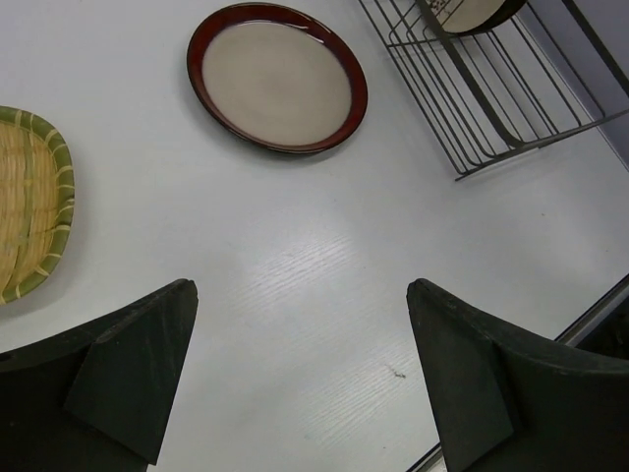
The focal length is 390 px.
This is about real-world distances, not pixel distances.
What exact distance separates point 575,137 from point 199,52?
1.821 ft

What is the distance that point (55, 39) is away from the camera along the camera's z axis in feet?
1.22

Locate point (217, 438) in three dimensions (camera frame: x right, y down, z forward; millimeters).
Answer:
(-80, 157, 306)

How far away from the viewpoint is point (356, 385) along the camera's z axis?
0.35 m

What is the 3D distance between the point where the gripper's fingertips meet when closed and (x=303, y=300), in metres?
0.22

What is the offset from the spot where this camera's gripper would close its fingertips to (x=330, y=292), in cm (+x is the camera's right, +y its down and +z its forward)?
(1.9, 3.3, 22.7)

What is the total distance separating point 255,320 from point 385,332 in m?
0.13

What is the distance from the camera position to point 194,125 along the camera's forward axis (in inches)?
15.29

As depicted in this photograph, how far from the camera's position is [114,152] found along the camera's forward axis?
0.35 metres

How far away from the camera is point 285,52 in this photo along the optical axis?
17.84 inches

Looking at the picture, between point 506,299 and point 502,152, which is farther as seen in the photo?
point 502,152

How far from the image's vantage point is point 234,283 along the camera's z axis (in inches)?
13.77

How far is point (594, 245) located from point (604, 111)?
0.28 metres

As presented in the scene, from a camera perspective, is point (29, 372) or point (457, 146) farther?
point (457, 146)

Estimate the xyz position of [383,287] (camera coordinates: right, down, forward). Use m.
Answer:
(0.068, 0.047, 0.396)

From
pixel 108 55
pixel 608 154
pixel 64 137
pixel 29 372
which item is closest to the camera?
pixel 29 372

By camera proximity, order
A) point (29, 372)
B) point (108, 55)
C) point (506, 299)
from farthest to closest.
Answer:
point (506, 299) > point (108, 55) > point (29, 372)

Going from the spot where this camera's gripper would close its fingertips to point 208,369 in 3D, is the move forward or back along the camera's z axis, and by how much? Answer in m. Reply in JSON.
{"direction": "forward", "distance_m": 0.170}

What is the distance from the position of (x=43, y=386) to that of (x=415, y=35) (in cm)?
60.4

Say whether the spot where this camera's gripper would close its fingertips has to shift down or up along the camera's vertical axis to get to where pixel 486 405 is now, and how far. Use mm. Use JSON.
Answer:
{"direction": "down", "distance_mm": 20}

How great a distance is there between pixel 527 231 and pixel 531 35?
37.9 centimetres

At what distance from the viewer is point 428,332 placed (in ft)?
0.41

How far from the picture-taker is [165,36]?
413 mm

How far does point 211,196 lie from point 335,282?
147mm

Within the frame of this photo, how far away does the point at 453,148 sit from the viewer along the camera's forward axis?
49.1 centimetres

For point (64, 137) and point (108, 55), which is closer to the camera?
point (64, 137)

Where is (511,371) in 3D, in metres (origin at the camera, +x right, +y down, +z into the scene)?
(0.037, 0.025, 0.073)
